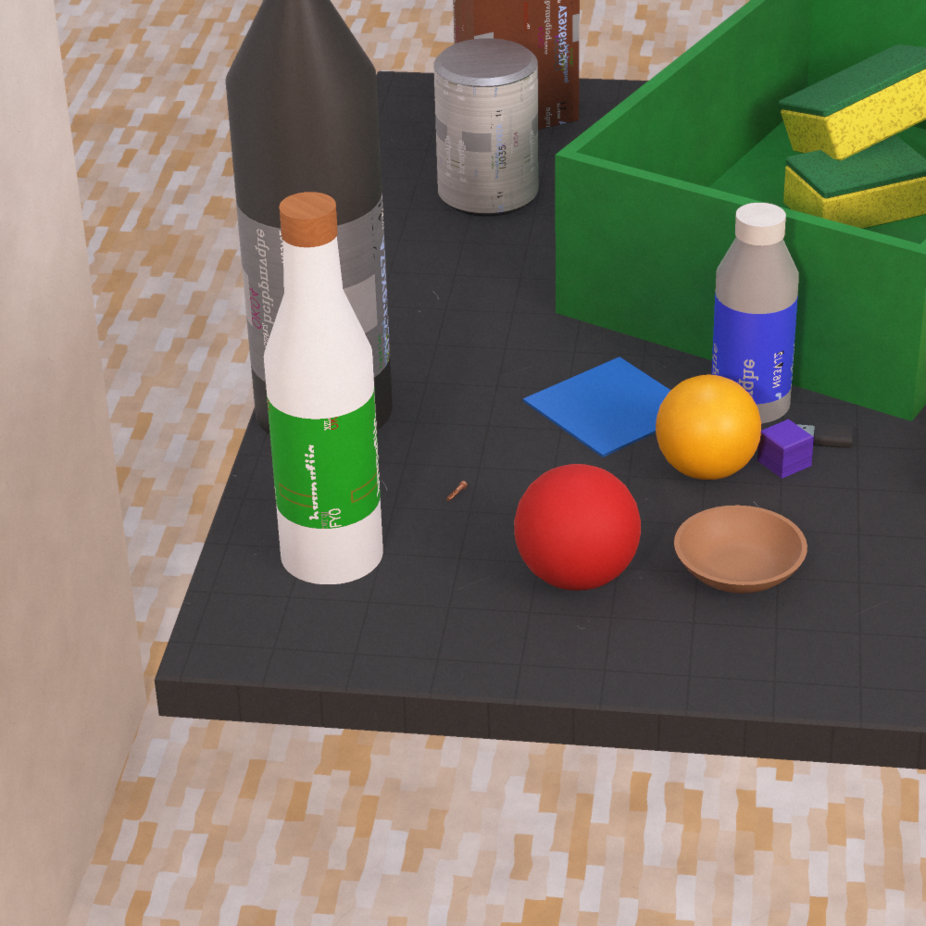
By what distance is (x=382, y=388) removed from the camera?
4.790ft

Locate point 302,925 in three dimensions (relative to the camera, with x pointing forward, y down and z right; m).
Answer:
(2.091, 0.415, -0.144)

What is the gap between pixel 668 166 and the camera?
1643mm

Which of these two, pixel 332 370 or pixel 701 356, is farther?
pixel 701 356

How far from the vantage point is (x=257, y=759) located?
227.3 centimetres

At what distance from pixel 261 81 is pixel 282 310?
15.0 cm

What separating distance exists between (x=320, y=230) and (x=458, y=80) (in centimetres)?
43.9

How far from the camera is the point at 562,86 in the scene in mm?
1792

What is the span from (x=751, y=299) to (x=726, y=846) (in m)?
0.877

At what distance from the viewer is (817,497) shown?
1399 mm

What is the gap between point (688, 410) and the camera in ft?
4.528

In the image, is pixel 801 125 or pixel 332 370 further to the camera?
pixel 801 125

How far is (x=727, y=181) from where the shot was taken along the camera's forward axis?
1723mm

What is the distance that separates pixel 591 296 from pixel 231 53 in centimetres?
215.4

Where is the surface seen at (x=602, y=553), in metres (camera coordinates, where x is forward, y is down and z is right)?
(1.290, 0.050, 0.077)

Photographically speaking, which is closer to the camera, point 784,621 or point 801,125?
point 784,621

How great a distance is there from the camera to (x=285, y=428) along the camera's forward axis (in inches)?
50.64
